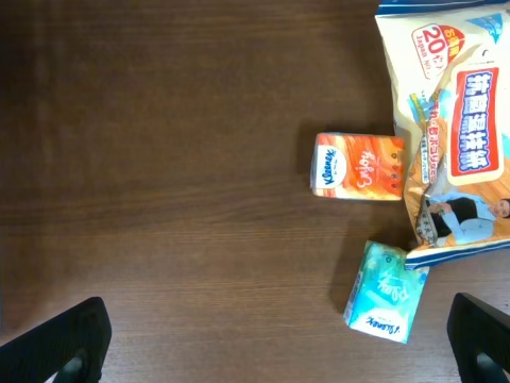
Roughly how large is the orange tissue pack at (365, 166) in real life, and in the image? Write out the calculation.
Actual span ≈ 7.5 cm
Edges: (313, 164), (402, 168)
Span in pixels = √((402 − 313)² + (168 − 164)²) = 89 px
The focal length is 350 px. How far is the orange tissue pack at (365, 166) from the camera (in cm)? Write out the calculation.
Distance = focal length × actual span / span in pixels = 350 × 7.5 / 89 = 29.5 cm
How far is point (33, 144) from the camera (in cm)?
32.1
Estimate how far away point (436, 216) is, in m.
0.28
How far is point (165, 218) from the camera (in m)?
0.32
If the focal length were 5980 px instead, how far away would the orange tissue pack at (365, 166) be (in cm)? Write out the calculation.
Distance = focal length × actual span / span in pixels = 5980 × 7.5 / 89 = 503.9 cm
